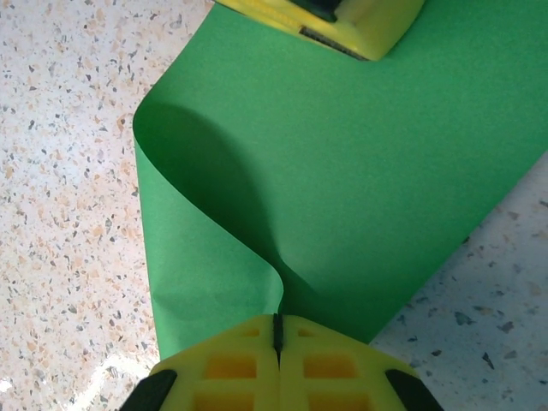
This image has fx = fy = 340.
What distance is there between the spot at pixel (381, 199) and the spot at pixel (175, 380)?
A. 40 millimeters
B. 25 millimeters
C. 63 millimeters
C.
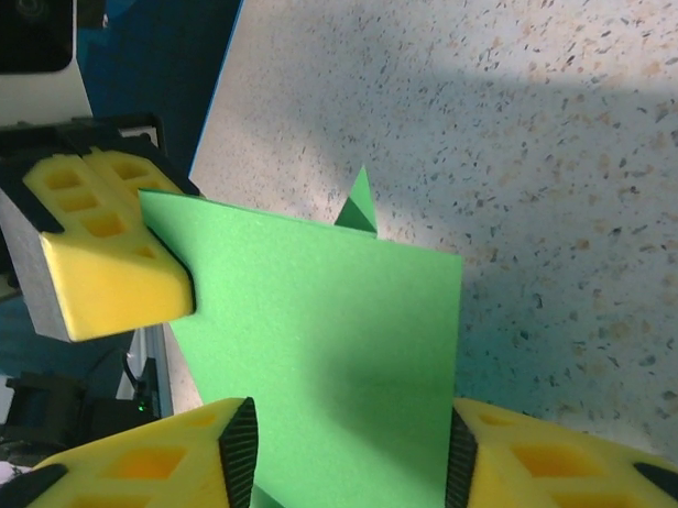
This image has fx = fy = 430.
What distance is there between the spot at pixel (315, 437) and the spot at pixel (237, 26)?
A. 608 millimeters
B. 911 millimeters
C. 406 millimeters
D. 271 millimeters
A.
